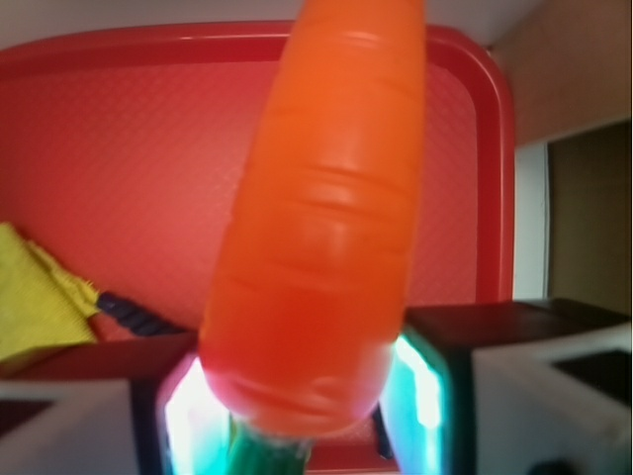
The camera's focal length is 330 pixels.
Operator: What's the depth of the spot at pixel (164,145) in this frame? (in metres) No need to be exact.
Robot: 0.20
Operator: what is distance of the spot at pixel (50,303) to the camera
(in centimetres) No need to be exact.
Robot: 20
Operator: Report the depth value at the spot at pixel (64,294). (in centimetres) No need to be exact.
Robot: 21
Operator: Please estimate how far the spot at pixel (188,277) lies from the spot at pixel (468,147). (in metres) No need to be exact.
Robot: 0.21
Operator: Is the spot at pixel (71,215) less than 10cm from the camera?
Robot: No.
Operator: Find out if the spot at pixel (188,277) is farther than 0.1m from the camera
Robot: Yes.
